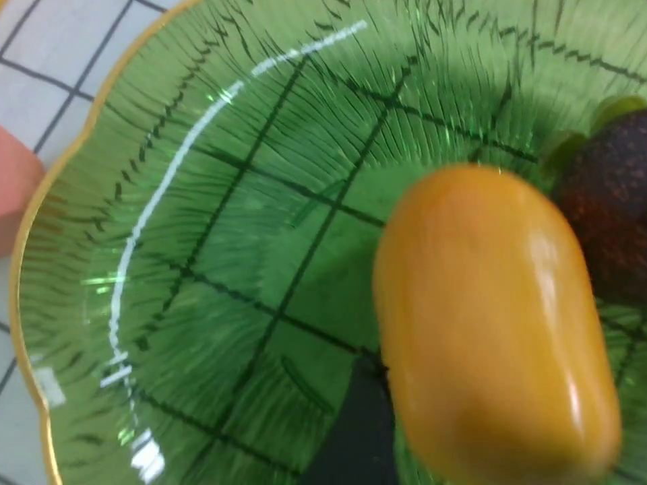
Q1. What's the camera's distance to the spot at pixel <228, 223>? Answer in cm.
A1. Approx. 23.8 cm.

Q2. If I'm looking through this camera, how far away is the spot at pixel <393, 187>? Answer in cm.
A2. Approx. 23.6 cm.

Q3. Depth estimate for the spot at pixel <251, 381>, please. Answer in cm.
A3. Approx. 21.9 cm.

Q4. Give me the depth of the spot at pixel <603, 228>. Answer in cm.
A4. Approx. 16.9 cm.

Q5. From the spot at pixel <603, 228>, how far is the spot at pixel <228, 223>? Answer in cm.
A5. Approx. 13.4 cm.

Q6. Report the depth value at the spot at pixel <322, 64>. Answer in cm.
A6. Approx. 24.6 cm.

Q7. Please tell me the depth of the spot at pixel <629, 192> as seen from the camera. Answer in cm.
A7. Approx. 16.6 cm.

